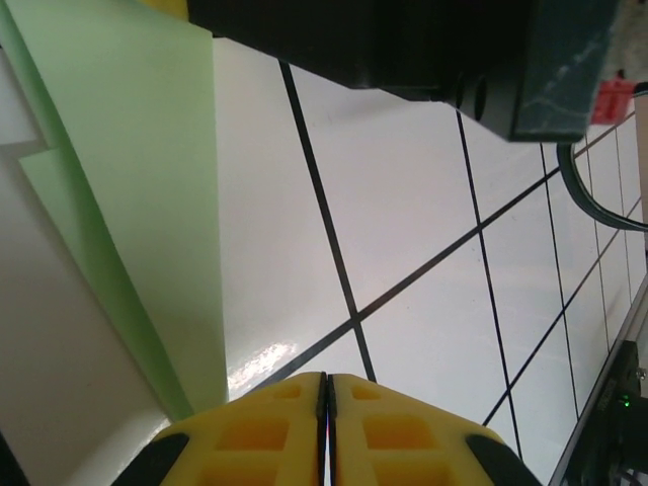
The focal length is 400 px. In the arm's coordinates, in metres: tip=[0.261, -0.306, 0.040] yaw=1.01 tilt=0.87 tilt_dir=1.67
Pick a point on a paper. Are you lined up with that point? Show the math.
Paper: at (122, 152)
Spot straight below the gripper: (252, 364)
Offset right in the picture ≈ -0.036 m
Offset up in the picture ≈ 0.056 m
Picture right, in the arm's axes = (cos(yaw), sin(yaw)) = (cos(1.01), sin(1.01)) = (0.532, 0.847)
Picture up, in the arm's axes = (-sin(yaw), cos(yaw)) = (-0.847, 0.532)
Move = offset right × picture right + offset up × picture up = -0.036 × (0.532, 0.847) + 0.056 × (-0.847, 0.532) = (-0.067, -0.001) m
Target = tip + move = (0.261, -0.306) + (-0.067, -0.001) = (0.194, -0.307) m
Distance to move = √((-0.067)² + (-0.001)²) = 0.067 m
Lined up (within 0.02 m)? 0.067 ≥ 0.02, so no
